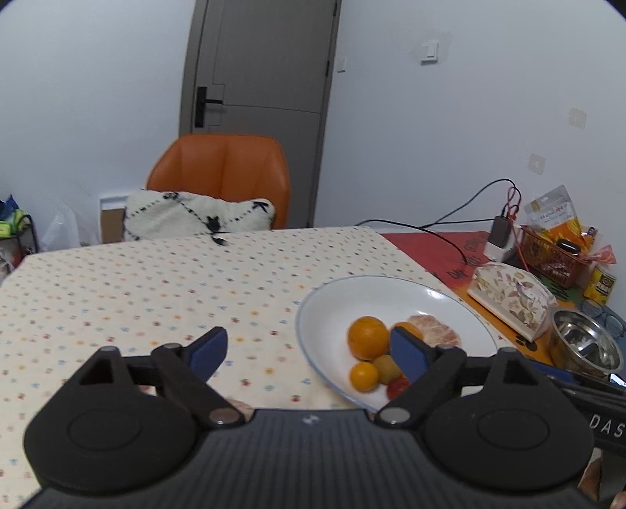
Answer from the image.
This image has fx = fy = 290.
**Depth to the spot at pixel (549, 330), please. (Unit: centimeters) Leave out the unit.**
33.8

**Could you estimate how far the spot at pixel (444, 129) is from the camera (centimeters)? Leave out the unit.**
92.4

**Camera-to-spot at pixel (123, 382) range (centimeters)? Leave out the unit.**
6.6

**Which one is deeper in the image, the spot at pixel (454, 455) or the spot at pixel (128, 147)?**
spot at pixel (128, 147)

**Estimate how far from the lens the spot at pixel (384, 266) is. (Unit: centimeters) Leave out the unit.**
47.4

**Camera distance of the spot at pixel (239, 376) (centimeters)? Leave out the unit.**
24.1

